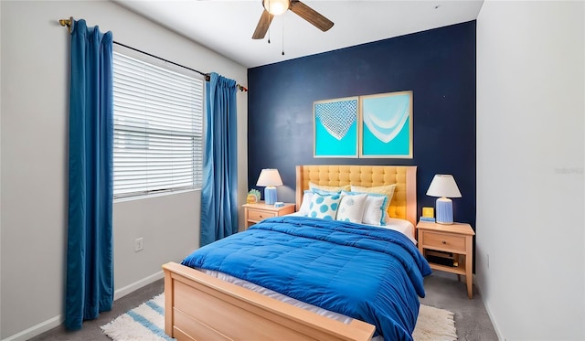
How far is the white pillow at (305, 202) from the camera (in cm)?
321.3
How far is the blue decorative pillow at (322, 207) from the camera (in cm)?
290.0
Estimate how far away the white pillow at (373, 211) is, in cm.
278.7
